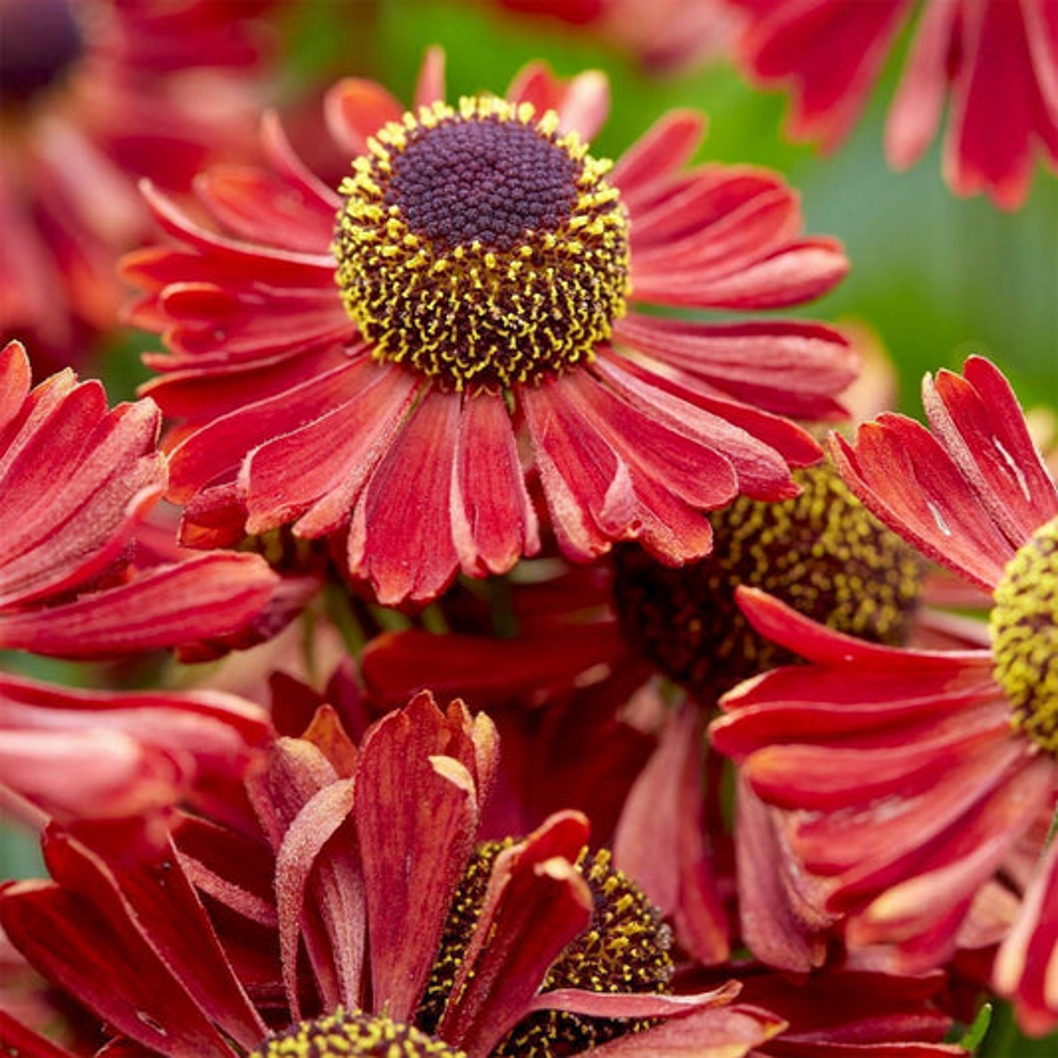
Q: How wide do my fingers need to spread to hold the yellow pollen ring at 481,276 in millimeters? Roughly is fine. Return JSON.
A: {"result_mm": 20}
Q: How long does the conical flower center at 781,564 measure from end to end in millimeters? Roughly is fine. Return JSON.
A: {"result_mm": 20}
Q: Please compute the straight-line distance between the conical flower center at 781,564 and the yellow pollen ring at 481,276. Measure in millimeters. Roughly is fine. Return JSON.
A: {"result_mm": 30}
